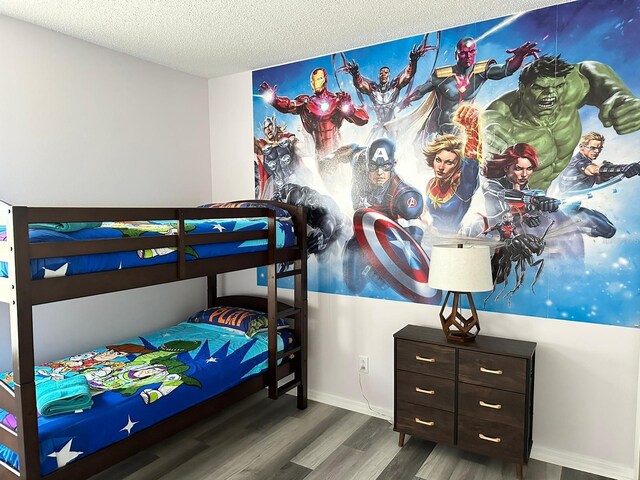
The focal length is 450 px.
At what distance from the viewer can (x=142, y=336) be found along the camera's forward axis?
3.26 metres

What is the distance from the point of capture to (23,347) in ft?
5.59

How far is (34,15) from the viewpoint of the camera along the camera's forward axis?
252 cm

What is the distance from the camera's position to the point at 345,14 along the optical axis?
2529 millimetres

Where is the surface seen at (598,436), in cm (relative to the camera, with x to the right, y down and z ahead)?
(153, 108, 247)

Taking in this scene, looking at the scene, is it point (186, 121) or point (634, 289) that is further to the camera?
point (186, 121)

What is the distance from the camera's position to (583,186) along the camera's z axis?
245 cm

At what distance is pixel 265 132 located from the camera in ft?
11.6

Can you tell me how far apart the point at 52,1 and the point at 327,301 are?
246 centimetres

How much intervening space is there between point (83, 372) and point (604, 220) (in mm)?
2937

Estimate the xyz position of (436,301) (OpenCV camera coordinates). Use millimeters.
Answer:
(755, 399, 2910)

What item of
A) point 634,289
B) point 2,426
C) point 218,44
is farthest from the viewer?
point 218,44

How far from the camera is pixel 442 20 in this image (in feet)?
8.58

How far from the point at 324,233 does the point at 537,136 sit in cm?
153

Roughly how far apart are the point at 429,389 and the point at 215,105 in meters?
2.80

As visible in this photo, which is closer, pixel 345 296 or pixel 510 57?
pixel 510 57

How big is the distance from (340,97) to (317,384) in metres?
2.15

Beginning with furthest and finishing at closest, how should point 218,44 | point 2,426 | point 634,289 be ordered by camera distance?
point 218,44 → point 634,289 → point 2,426

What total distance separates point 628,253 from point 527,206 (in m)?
0.55

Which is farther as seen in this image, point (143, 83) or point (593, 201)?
point (143, 83)

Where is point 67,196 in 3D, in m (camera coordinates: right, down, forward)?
(-1.61, -0.28, 2.86)

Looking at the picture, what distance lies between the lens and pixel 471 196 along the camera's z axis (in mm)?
2746

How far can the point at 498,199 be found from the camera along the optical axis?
2.67m
